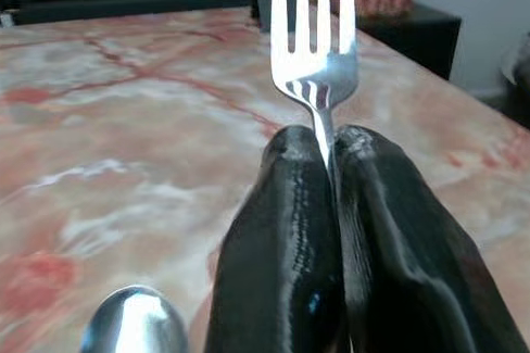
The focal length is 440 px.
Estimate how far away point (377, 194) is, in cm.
6.9
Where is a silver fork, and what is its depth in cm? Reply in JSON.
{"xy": [318, 77], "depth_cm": 11.4}
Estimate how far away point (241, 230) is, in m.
0.068
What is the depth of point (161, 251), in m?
0.239
